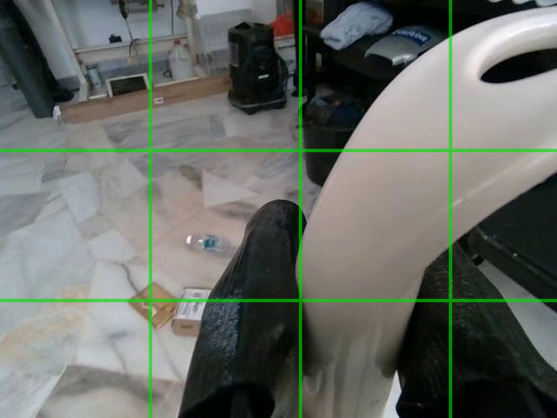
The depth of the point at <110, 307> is 95.4 centimetres.
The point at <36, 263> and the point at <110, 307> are 33.9 centimetres apart.
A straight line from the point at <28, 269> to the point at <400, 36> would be 137.4 centimetres long.
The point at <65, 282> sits 102.7 centimetres from the camera.
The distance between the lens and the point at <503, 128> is 6.1 centimetres.
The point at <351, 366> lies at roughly 6.7 centimetres from the camera.
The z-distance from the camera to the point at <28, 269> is 107.3 centimetres.
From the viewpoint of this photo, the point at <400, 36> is 113.1 centimetres away.
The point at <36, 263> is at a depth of 109.0 centimetres.
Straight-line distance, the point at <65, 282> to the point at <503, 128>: 119.4 centimetres.
